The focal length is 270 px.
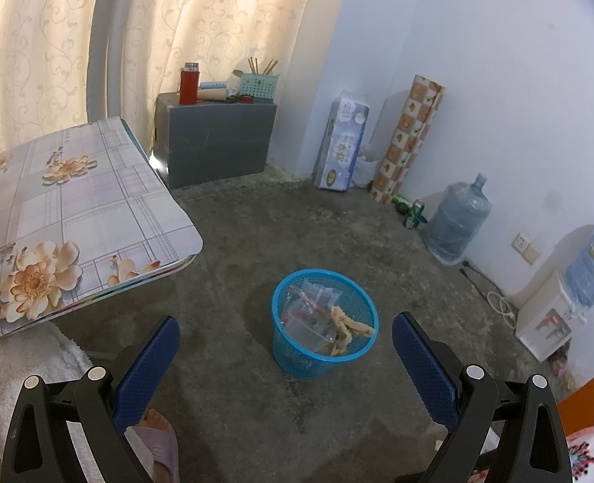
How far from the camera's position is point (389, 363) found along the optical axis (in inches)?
27.95

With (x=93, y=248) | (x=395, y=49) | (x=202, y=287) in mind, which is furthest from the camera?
(x=395, y=49)

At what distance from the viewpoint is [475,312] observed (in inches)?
38.19

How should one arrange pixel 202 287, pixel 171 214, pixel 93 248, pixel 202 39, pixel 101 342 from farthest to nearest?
pixel 202 39
pixel 202 287
pixel 101 342
pixel 171 214
pixel 93 248

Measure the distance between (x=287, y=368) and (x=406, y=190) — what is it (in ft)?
4.157

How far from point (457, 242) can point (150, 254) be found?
4.309 ft

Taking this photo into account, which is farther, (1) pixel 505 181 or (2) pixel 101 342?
(1) pixel 505 181

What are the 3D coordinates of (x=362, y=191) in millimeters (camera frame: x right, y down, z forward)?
(393, -299, 1526)

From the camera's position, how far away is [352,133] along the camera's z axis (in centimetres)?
124.3

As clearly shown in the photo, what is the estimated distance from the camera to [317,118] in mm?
1234

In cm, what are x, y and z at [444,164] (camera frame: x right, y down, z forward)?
(80.9, -42.0, 124.6)

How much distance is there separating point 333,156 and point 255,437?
4.044 feet

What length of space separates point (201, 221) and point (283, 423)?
76.2cm

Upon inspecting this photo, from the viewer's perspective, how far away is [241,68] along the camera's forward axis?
1.032m

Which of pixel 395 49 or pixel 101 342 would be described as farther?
pixel 395 49

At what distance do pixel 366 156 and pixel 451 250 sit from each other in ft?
2.390

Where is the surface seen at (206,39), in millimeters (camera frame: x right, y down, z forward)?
(-425, -974, 943)

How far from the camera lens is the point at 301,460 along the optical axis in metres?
0.454

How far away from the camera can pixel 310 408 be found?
565 mm

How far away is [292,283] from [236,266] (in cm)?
31.4

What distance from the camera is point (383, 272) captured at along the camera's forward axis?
3.331 feet

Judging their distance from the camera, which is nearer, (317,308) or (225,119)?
(317,308)

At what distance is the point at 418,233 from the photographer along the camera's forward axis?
1.332 meters
